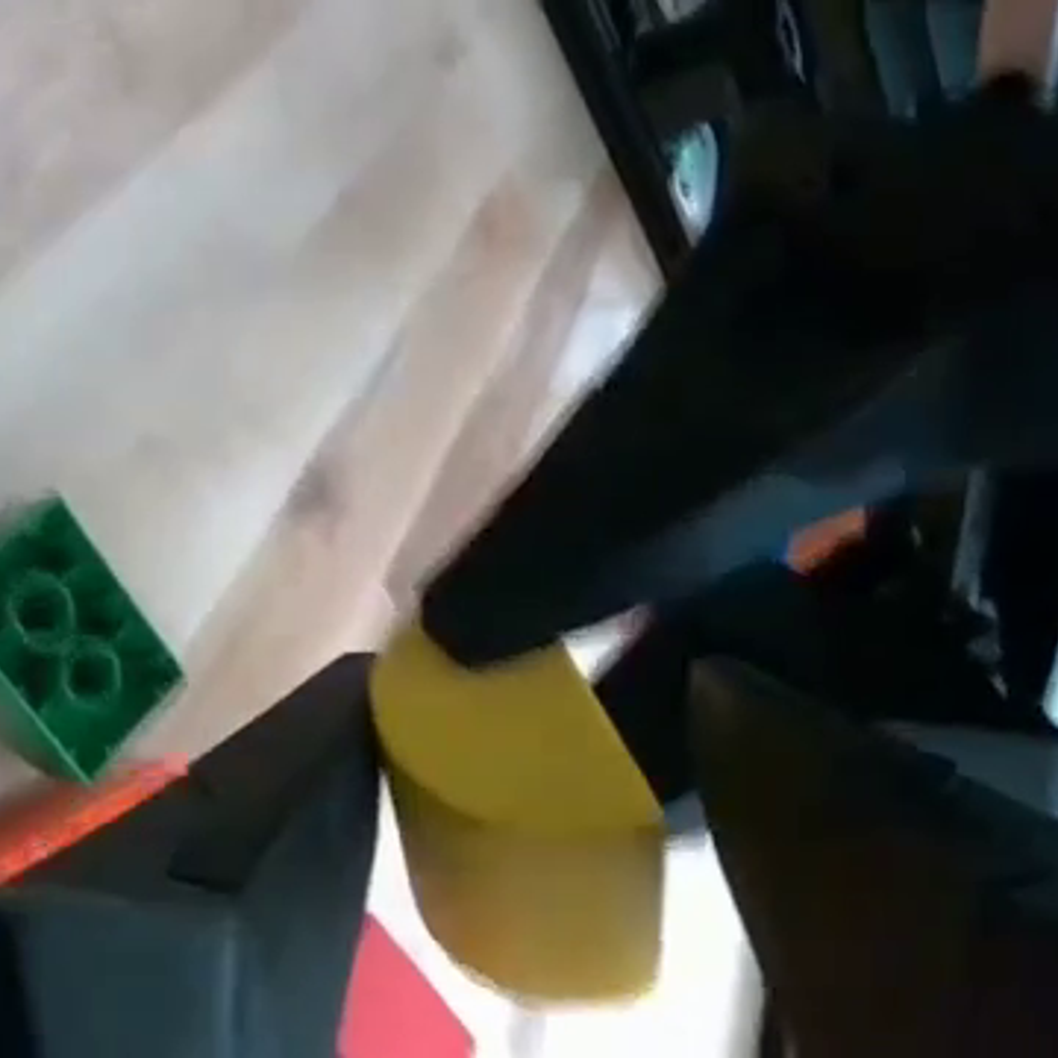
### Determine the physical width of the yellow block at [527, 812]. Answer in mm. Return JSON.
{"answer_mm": 23}

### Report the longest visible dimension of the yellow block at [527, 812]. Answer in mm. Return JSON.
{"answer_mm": 32}

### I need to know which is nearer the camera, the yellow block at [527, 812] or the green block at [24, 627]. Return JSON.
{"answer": "yellow block"}

